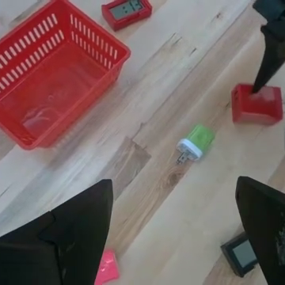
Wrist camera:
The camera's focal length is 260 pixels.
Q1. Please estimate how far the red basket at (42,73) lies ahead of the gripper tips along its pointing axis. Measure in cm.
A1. 24.0

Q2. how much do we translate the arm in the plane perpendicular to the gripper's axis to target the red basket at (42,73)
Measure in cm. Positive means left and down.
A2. [+15.4, -3.1]

